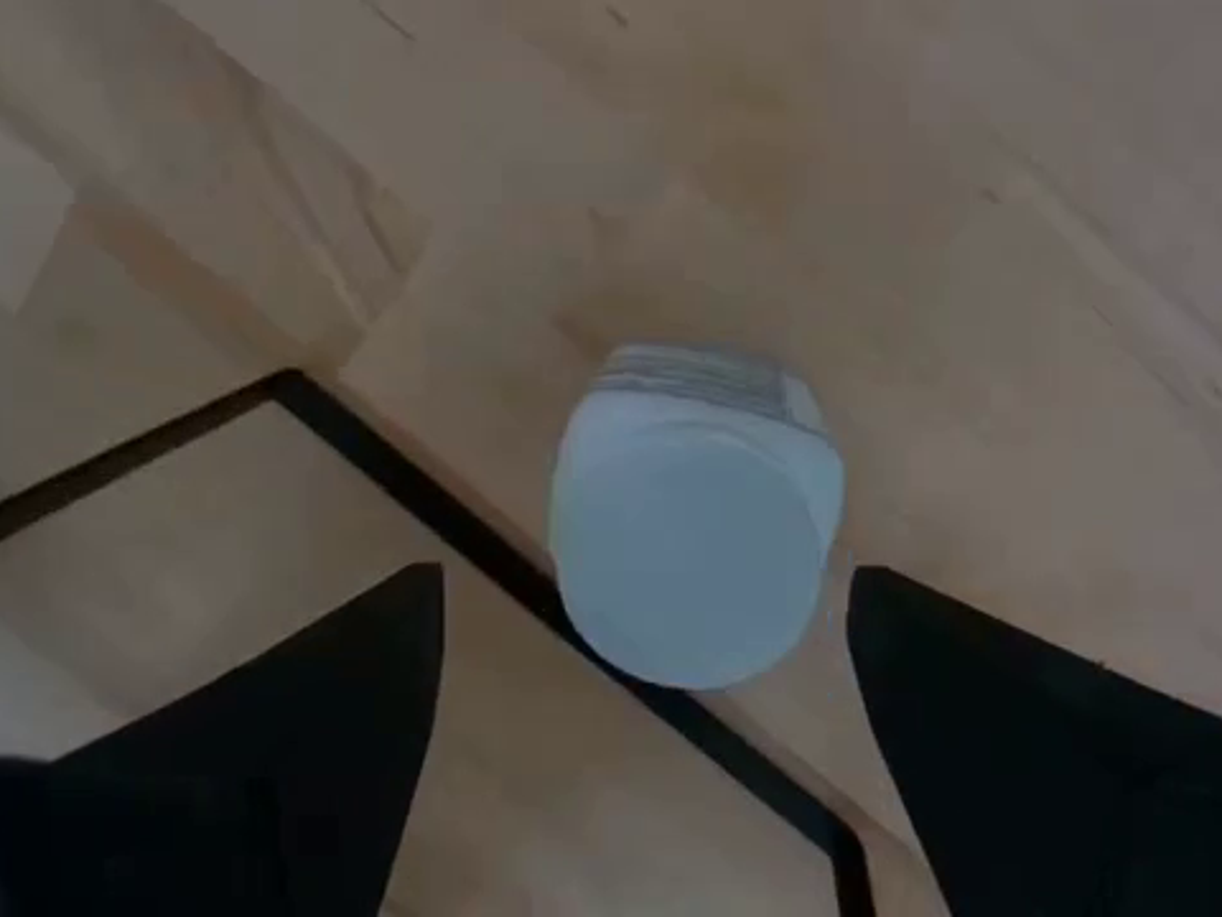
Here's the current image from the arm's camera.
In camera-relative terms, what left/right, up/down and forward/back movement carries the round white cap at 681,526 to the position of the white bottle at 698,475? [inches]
Right 0.1 in; up 0.3 in; back 0.1 in.

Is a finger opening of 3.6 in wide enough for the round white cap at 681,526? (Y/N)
Y.

